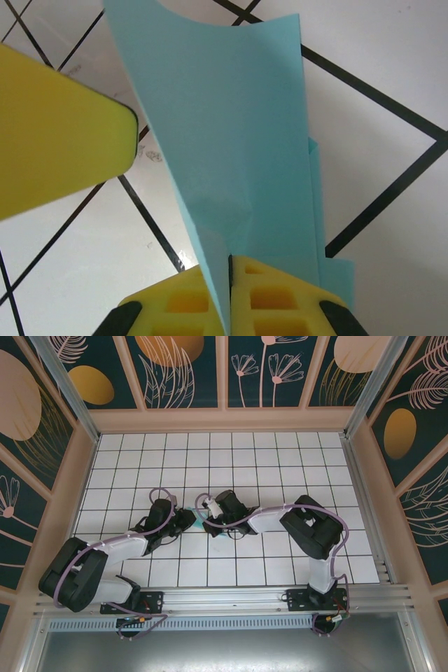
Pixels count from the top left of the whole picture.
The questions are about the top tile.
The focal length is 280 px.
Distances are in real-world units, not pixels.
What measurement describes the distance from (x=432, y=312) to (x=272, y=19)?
122 millimetres

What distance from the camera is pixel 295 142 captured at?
0.10m

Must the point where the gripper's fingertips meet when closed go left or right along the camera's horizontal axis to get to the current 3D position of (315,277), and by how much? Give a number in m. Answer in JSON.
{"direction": "right", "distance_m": 0.029}

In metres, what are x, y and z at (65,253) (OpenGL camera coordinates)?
(-0.085, -0.045, -0.148)

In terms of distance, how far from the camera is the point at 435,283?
0.08m

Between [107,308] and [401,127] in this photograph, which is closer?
[401,127]

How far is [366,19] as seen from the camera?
0.344 feet

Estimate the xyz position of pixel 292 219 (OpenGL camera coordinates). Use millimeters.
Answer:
(25, -17, -99)

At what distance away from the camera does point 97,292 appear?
0.13 m

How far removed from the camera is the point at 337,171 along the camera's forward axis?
9.8 cm

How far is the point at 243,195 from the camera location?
109 mm

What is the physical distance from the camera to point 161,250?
122 millimetres

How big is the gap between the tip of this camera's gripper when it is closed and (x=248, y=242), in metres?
0.01

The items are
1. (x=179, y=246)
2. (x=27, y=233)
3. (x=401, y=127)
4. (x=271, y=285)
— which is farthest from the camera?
(x=27, y=233)

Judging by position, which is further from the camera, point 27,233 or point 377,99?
point 27,233

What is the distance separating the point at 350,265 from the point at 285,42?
9.1 centimetres

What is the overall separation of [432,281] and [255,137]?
2.90 inches

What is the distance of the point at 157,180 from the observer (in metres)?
0.13

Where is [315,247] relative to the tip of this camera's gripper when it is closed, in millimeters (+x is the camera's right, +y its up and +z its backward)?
(29, 8, -1)

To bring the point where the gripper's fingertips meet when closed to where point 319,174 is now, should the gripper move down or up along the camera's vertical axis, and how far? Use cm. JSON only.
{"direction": "up", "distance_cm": 3.3}

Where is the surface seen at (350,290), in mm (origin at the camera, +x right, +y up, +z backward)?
(40, -38, -88)

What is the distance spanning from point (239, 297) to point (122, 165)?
4.1cm

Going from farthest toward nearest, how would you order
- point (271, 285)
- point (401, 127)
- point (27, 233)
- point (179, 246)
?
point (27, 233)
point (179, 246)
point (401, 127)
point (271, 285)

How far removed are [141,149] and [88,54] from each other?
91 millimetres

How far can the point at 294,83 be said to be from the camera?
0.365 feet

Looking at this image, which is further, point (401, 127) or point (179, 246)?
point (179, 246)

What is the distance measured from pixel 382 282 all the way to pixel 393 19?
93 mm
